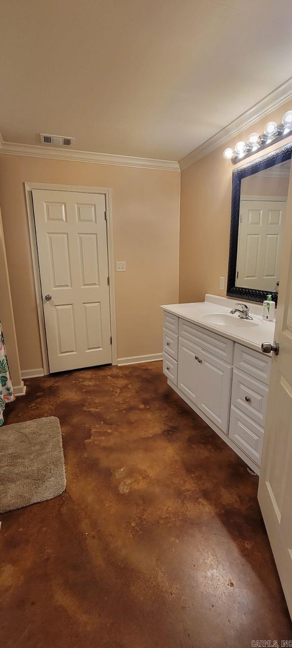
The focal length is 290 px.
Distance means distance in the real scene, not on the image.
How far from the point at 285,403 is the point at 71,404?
194cm

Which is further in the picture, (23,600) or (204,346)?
(204,346)

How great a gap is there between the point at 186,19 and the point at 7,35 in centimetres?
84

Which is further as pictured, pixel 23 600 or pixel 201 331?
pixel 201 331

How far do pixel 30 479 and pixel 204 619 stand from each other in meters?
1.11

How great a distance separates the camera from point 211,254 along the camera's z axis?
280cm

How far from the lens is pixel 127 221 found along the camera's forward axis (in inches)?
125

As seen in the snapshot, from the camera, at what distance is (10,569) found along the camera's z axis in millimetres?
1217

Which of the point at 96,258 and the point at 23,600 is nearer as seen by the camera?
the point at 23,600

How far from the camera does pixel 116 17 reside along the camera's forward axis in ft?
4.20

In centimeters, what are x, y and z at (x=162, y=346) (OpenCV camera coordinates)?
(20, 28, 367)

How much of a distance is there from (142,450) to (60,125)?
8.15ft

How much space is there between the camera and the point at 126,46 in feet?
4.77

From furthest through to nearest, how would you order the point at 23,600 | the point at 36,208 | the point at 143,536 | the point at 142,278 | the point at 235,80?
the point at 142,278 > the point at 36,208 > the point at 235,80 > the point at 143,536 > the point at 23,600

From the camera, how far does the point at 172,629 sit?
1.01m

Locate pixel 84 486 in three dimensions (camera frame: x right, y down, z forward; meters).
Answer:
(-0.35, 0.92, 1.64)

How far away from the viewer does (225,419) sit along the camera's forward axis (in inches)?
73.8

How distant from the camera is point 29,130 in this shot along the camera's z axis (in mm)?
2340

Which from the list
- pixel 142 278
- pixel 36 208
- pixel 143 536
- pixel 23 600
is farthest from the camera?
pixel 142 278

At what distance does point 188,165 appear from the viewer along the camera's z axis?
3.06 meters

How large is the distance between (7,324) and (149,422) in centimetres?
153

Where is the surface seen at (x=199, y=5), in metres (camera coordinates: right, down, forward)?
(0.22, -1.34, 1.22)

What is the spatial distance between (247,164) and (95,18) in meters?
1.36
